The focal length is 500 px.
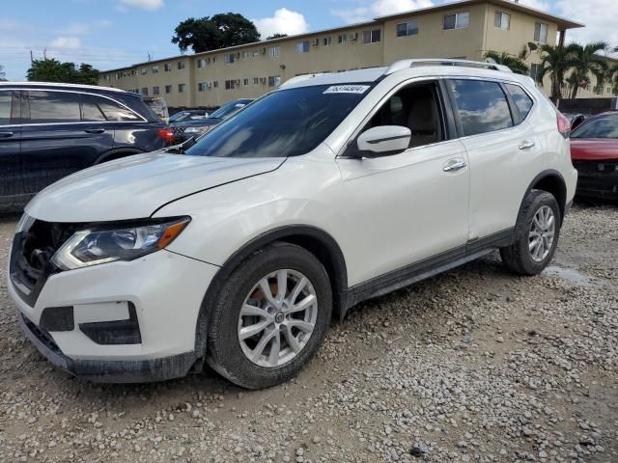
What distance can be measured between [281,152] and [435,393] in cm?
162

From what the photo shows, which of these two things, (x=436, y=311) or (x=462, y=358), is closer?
(x=462, y=358)

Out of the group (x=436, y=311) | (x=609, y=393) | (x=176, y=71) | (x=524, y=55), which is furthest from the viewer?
(x=176, y=71)

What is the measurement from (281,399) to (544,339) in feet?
6.05

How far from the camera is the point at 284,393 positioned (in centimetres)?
273

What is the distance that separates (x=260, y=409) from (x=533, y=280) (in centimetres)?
297

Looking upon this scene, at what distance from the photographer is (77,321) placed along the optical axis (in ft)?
7.47

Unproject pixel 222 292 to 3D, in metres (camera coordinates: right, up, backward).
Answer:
(-0.41, -0.29, -2.40)

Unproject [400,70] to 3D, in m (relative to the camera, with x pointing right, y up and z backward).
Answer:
(0.62, 1.09, -3.41)

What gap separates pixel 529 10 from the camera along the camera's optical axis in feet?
103

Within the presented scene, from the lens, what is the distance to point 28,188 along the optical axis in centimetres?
641

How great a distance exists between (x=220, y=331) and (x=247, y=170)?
0.85 metres

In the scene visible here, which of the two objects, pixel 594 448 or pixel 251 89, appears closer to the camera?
pixel 594 448

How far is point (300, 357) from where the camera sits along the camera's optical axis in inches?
110

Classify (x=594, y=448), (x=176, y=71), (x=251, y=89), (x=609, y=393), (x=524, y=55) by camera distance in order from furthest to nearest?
1. (x=176, y=71)
2. (x=251, y=89)
3. (x=524, y=55)
4. (x=609, y=393)
5. (x=594, y=448)

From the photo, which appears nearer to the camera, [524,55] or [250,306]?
[250,306]

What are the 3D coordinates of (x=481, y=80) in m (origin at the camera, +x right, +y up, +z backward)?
(1.38, 1.21, -4.03)

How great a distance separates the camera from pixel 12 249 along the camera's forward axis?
2.87 m

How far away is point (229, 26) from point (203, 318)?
239 feet

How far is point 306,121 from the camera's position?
10.7 feet

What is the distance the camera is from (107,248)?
2.26 meters

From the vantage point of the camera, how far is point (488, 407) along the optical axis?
259 cm

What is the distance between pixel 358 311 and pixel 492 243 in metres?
1.22
